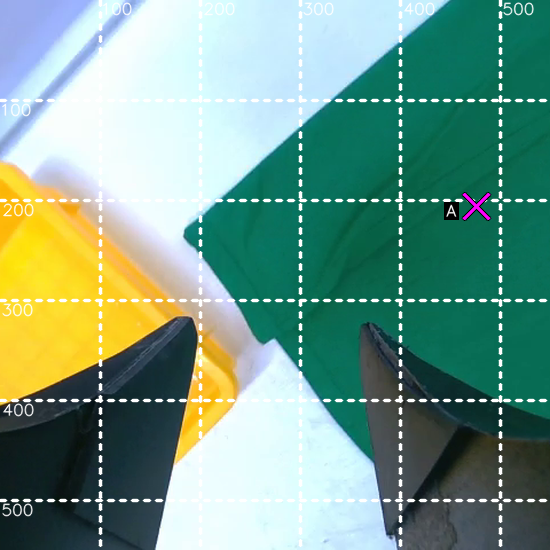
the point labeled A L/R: Right
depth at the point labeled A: 326 mm
